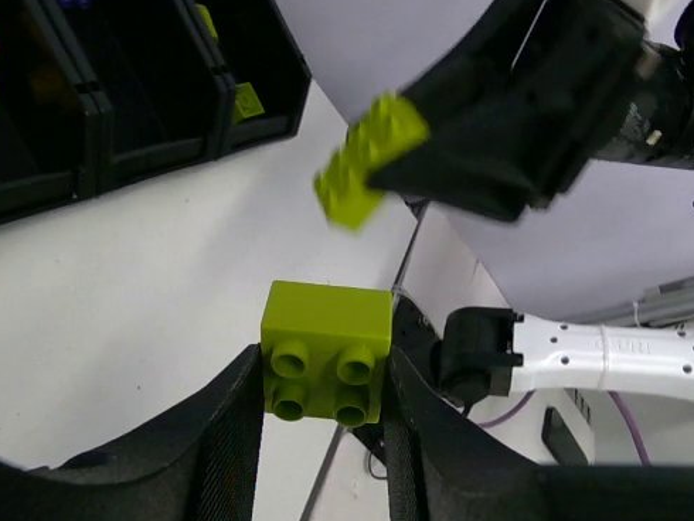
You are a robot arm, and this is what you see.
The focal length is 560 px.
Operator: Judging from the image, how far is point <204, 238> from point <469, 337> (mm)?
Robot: 260 mm.
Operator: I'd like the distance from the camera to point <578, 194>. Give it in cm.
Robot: 73.1 cm.
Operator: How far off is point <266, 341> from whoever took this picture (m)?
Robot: 0.131 m.
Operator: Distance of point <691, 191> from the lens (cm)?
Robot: 68.1 cm.
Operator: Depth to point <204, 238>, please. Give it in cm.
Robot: 48.1 cm.
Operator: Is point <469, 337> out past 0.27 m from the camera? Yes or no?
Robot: Yes.
